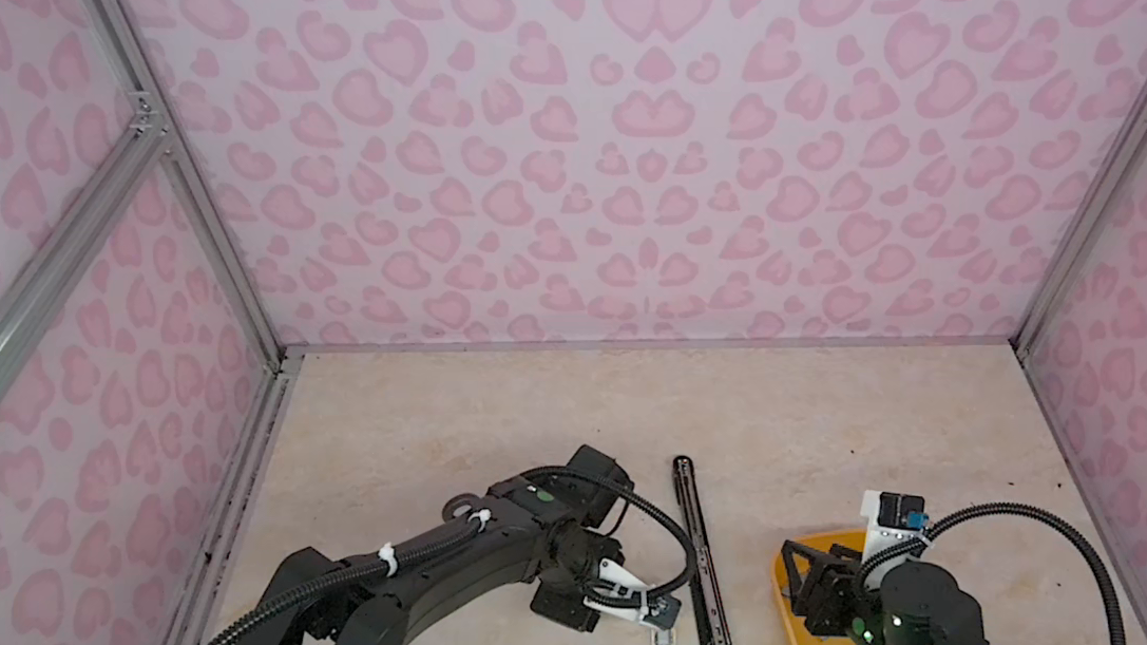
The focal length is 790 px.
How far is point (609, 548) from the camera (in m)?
0.834
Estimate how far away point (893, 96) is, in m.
0.972
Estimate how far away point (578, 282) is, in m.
1.177
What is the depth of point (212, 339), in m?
1.120
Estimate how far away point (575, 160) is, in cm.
103.4
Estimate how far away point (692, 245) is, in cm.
113.4
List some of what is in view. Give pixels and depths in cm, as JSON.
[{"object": "aluminium frame bar", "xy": [137, 137], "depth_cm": 91.1}]
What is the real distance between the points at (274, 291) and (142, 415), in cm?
30.6
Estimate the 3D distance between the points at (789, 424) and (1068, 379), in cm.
43.5
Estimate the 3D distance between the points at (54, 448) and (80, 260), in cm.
19.4
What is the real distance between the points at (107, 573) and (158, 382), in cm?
24.4
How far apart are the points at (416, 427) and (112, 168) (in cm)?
48.3
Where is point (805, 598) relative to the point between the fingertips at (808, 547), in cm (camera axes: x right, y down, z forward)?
-2.4, 3.3, -8.2
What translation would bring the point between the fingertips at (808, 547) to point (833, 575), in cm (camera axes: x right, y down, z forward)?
-0.6, 0.7, -10.9
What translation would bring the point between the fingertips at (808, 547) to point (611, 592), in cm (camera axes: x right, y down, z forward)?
-20.3, 4.1, -2.6
